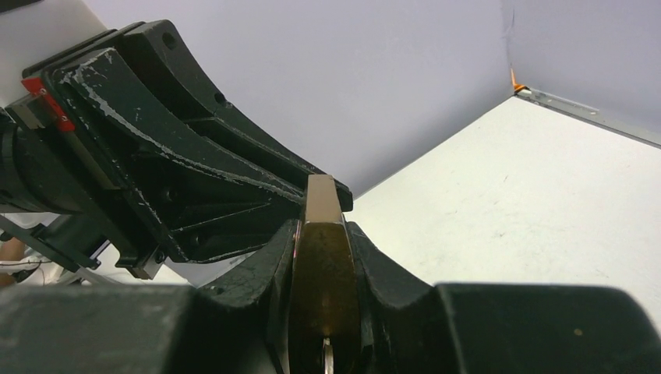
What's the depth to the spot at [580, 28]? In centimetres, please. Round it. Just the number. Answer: 59
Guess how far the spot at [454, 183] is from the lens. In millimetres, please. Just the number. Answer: 682
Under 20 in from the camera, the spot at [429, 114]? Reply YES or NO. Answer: NO
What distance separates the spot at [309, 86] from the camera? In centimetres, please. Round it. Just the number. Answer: 68
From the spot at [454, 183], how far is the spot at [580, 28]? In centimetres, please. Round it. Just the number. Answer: 35
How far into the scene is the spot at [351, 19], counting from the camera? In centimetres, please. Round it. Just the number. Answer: 64
